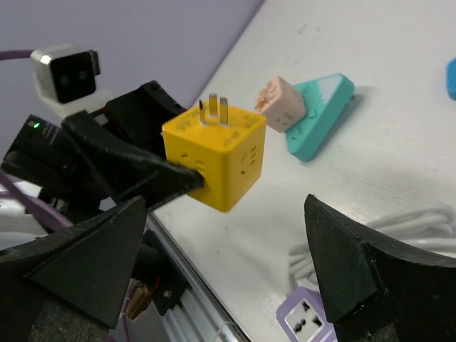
(1) With a barrier placed midway between the adapter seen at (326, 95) and the yellow plug, which side of it in the image, right or left, would the arm reach to grab the adapter?
Solution: right
(2) If this were one lens of a stereo pair, which would show the smaller disparity between left and right images: the adapter or the yellow plug?
Solution: the adapter
(3) If the items were numbered upward starting from the bottom of the picture, which of the purple power strip or the adapter gets the larger number?
Solution: the adapter
(4) If this photo were printed on thin paper and viewed through the back against a light, would the yellow plug appear to the right or left of the adapter?
Solution: right
(5) Once the picture is rotated 180 degrees, which would have the larger top-origin y pixel value, the purple power strip or the yellow plug?
Solution: the yellow plug
(6) Suppose the yellow plug were placed in the adapter's spot. Would it appear smaller in the camera image than it does now?
Solution: yes
